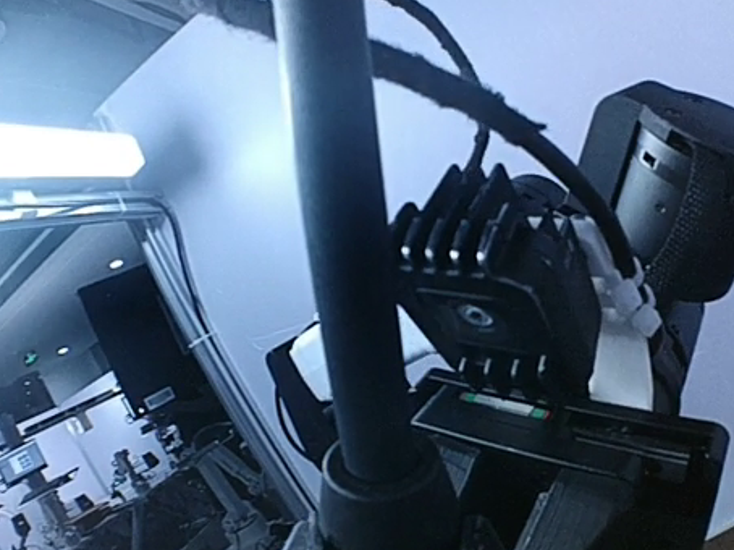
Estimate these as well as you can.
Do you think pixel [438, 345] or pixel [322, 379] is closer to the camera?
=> pixel [438, 345]
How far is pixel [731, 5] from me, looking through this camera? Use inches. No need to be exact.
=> 19 inches
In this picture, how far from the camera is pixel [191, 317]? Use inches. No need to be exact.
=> 29 inches
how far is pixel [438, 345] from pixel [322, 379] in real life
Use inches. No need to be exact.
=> 11 inches
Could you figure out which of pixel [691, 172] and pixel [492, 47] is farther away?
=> pixel [492, 47]
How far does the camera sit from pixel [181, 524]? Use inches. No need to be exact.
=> 120 inches
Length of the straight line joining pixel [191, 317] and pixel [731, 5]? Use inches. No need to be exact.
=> 32 inches
